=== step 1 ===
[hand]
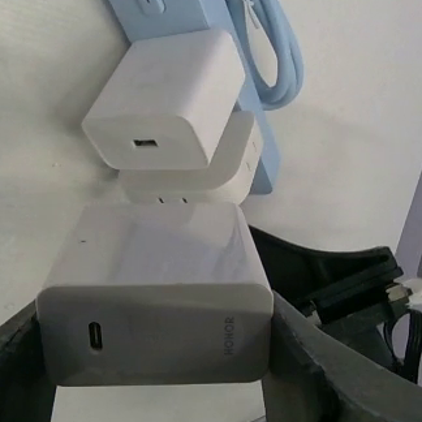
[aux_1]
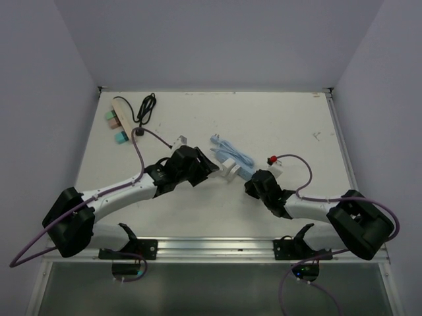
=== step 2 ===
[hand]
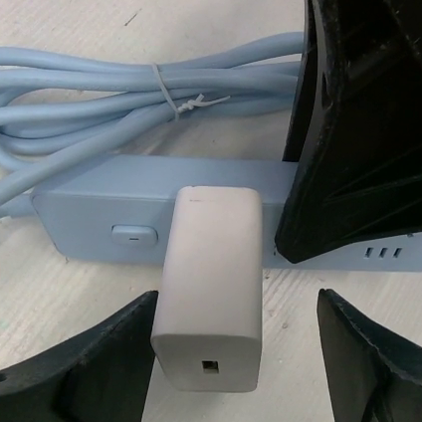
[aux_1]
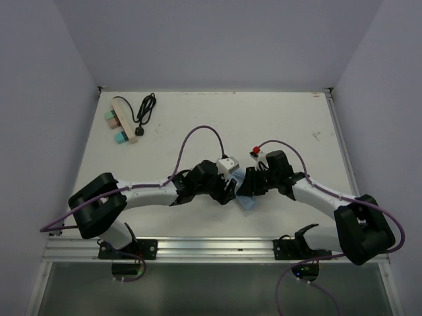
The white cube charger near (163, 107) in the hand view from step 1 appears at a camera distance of twenty centimetres.
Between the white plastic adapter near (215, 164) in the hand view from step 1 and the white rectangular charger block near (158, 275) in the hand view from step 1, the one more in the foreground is the white rectangular charger block.
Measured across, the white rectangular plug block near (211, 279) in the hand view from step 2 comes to three centimetres.
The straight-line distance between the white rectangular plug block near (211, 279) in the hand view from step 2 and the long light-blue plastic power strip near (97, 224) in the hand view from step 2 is seven centimetres.
